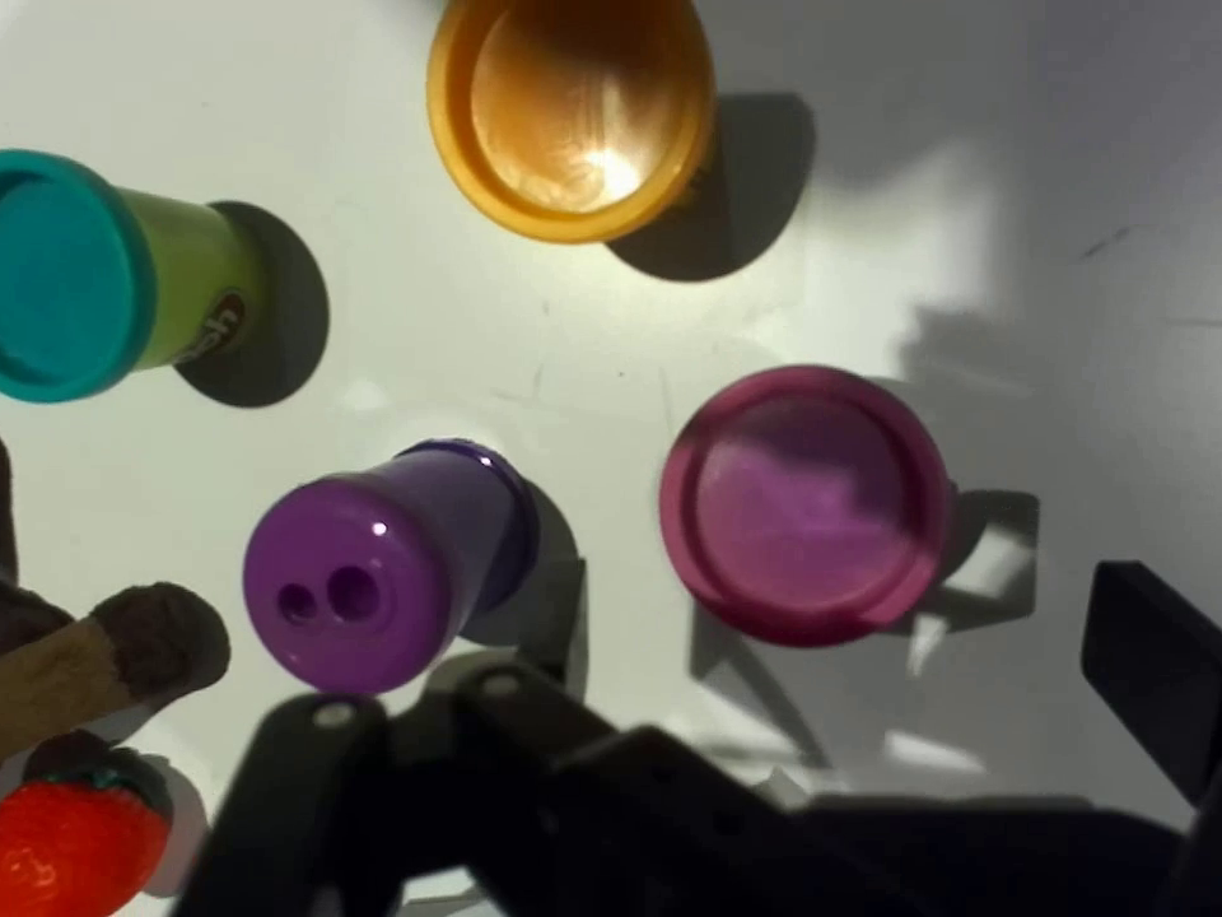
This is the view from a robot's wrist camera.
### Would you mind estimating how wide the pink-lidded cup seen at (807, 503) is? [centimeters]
I'd put it at 5.1 centimeters.

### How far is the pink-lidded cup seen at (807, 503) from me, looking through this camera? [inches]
It's roughly 6.6 inches from the lens.

